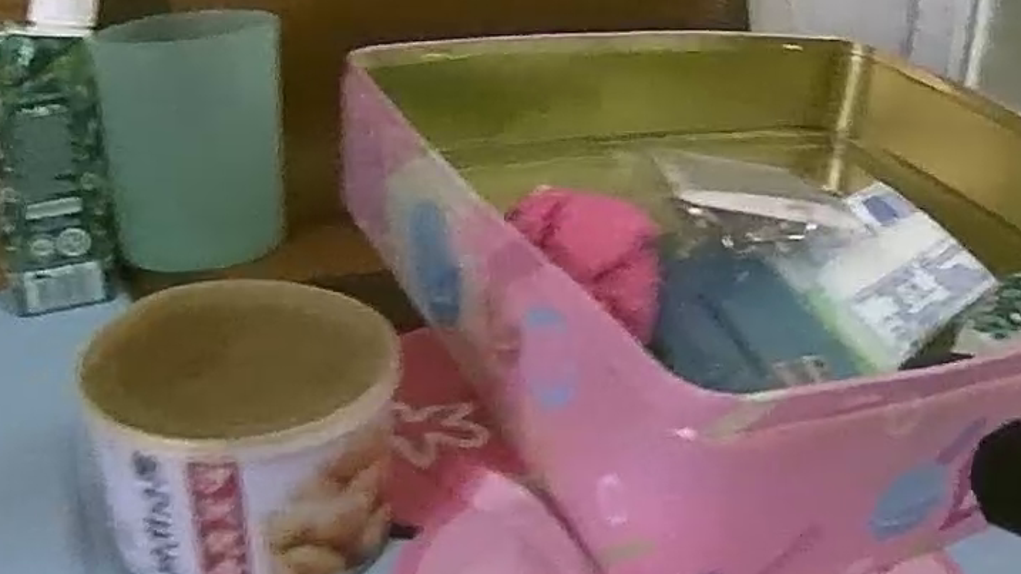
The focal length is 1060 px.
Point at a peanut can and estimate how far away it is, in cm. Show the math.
Position in the image: (234, 398)
Endpoints: (94, 446), (388, 446)
Span in the image = 388 - 94 = 294 px
Actual span ≈ 7.3 cm
Distance = focal length × actual span / span in the image = 1060 × 7.3 / 294 = 26.3 cm
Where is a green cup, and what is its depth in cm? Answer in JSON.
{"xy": [187, 90], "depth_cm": 38.7}
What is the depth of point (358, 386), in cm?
25.9
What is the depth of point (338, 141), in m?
0.484
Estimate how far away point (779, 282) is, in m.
0.358
